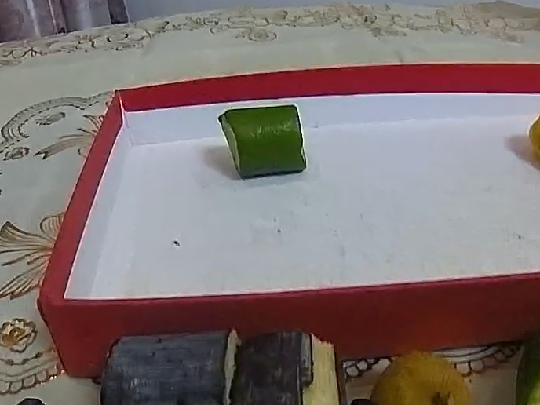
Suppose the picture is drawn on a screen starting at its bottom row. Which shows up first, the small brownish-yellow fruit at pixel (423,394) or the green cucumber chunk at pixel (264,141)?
The small brownish-yellow fruit.
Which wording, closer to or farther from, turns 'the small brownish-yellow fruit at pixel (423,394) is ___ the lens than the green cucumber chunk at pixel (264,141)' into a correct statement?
Closer to.
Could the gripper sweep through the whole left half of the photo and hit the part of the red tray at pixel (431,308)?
No.
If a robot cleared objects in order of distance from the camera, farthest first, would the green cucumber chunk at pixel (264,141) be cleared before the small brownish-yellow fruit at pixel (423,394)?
Yes.
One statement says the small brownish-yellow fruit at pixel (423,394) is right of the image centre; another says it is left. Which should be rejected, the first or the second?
The second.
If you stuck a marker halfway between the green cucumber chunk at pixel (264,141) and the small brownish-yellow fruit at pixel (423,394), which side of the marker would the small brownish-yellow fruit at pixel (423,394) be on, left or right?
Right.
